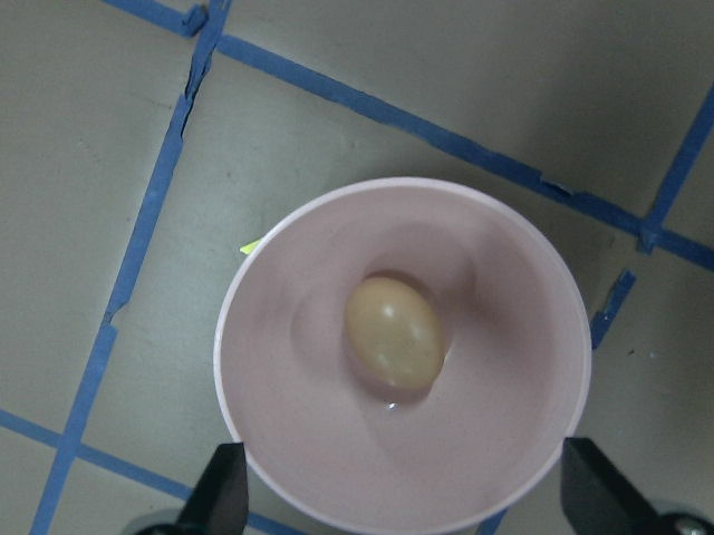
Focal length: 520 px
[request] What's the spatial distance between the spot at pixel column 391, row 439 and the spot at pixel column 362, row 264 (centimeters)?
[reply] 8.7 cm.
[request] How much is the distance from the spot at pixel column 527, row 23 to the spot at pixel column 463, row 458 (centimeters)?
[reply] 20.0 cm.
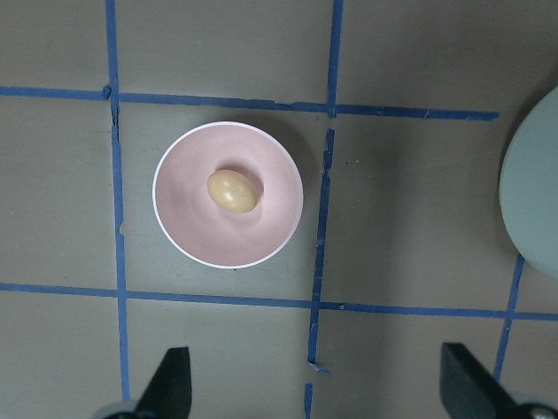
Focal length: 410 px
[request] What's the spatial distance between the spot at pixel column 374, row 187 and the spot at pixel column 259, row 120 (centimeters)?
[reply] 15.0 cm.
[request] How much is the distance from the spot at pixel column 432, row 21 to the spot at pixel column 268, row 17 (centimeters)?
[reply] 17.0 cm.
